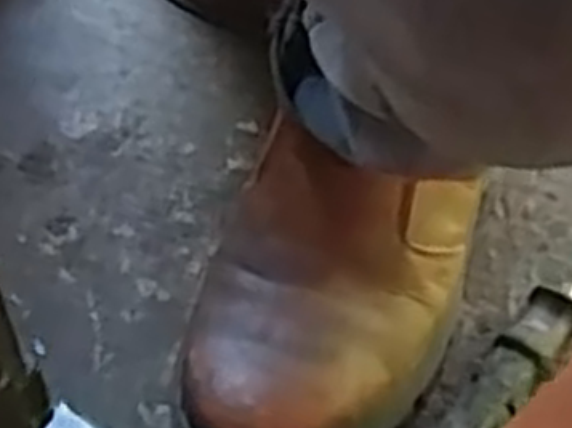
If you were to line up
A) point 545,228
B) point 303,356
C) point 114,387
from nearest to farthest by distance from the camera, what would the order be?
1. point 303,356
2. point 114,387
3. point 545,228

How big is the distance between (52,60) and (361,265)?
0.809 feet

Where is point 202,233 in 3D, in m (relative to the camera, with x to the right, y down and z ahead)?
(-0.042, 0.010, 0.611)

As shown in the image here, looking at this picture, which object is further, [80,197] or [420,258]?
[80,197]

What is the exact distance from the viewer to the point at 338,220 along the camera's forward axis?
1.741 feet

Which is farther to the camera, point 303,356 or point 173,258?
point 173,258

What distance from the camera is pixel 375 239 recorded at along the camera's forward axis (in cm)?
53.3

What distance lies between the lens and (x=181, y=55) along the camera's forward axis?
68.1 cm

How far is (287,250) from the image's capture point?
53.2 cm

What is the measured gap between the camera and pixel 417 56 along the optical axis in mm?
220

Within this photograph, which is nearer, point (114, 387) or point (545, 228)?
point (114, 387)

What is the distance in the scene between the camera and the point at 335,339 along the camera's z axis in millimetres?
518

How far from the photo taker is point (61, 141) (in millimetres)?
645

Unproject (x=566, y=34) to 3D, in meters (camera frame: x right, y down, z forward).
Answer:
(0.041, -0.026, 0.184)

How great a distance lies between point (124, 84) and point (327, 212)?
18.8cm

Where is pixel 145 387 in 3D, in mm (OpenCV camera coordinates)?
(-66, 81, 563)

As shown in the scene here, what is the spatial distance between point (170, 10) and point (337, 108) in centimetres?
25.8

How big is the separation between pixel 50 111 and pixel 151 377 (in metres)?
0.174

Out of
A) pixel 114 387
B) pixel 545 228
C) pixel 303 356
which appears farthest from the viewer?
pixel 545 228

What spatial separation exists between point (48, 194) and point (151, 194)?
0.174ft

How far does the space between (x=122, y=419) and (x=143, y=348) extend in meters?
0.038

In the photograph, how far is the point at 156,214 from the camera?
61.9cm

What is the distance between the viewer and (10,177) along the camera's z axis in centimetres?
62.6
